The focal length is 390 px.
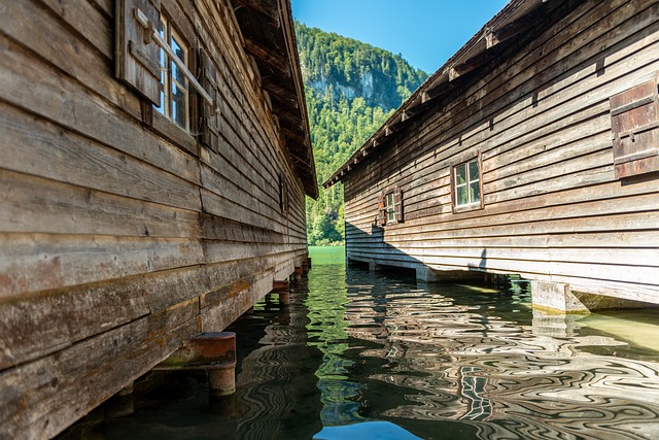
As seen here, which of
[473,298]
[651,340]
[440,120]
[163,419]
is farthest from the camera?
[440,120]

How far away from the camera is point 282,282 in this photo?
23.9 ft

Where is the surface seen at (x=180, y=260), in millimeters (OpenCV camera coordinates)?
(-1151, 311, 3020)

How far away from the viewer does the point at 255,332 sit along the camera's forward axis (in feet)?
18.0

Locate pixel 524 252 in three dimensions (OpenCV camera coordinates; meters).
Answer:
(3.38, 0.57, 6.76)

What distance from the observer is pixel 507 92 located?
23.7 feet

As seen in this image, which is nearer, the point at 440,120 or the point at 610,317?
the point at 610,317

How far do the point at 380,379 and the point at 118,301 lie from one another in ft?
7.11

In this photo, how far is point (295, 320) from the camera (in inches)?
242

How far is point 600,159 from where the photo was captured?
5.19 metres

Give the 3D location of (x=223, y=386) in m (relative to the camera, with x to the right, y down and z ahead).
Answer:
(-0.80, 1.27, 2.97)

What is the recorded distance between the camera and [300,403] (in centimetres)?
287

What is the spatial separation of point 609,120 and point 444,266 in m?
5.44

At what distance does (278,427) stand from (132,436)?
2.92 ft

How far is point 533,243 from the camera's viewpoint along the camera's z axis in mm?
6531

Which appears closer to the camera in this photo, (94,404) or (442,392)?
(94,404)

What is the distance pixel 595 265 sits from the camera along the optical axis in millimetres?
5301

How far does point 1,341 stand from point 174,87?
269 cm

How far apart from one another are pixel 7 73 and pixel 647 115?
575 centimetres

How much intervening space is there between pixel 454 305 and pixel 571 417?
4.58 m

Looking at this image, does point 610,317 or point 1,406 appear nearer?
point 1,406

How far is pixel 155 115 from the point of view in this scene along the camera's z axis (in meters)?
2.74

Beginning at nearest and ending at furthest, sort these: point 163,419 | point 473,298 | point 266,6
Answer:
1. point 163,419
2. point 266,6
3. point 473,298
